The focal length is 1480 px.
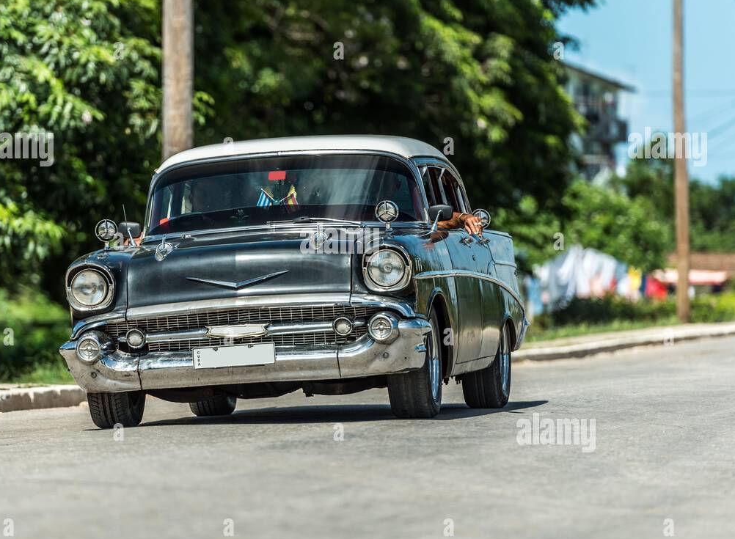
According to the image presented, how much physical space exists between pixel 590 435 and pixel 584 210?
45.1 meters

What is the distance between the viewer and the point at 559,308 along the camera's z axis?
1442 inches

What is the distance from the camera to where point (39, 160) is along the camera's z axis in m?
17.1

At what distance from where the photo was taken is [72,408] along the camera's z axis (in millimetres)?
13563

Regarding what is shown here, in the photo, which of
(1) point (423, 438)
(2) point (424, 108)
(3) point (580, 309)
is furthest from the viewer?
(3) point (580, 309)

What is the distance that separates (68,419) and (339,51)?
50.6 feet

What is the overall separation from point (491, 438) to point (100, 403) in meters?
2.75

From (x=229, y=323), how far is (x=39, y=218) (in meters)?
8.05

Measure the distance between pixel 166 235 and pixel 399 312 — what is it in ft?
6.47

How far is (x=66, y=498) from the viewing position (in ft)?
21.0

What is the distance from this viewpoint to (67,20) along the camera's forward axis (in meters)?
16.9

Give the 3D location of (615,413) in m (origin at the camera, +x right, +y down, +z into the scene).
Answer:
(1.80, 1.05, 10.77)

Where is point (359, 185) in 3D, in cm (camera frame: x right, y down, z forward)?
(-6, -59, 1037)

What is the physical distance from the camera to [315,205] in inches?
404

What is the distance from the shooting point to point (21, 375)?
16861mm

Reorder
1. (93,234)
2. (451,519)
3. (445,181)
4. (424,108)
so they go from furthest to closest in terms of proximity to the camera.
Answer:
(424,108)
(93,234)
(445,181)
(451,519)

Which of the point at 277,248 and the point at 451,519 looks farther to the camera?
the point at 277,248

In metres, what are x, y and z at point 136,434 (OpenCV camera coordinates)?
(-1.44, 1.03, 9.19)

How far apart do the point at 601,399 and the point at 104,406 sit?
4.38 m

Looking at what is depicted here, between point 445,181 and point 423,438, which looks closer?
point 423,438

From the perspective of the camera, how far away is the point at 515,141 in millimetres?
30355

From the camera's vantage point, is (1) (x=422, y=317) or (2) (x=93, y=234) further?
(2) (x=93, y=234)

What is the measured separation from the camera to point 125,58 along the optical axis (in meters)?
17.3
